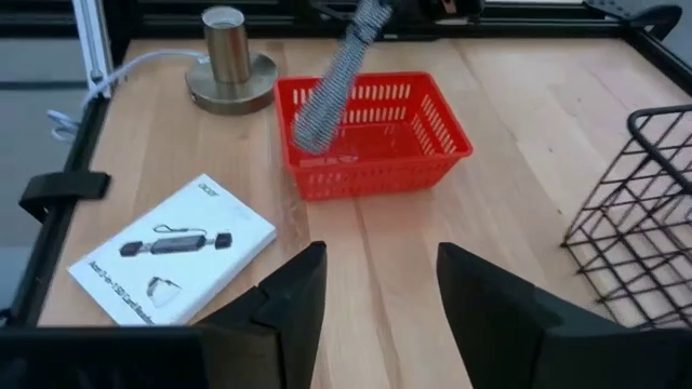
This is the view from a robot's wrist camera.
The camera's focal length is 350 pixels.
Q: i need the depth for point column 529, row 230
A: Roughly 31.2 centimeters
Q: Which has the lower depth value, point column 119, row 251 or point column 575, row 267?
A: Point column 119, row 251
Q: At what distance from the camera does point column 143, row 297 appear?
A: Roughly 22.6 centimeters
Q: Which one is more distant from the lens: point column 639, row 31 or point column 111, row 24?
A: Point column 639, row 31
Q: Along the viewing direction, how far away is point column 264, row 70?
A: Roughly 38.4 centimeters
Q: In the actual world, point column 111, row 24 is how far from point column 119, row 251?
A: Roughly 29.4 centimeters
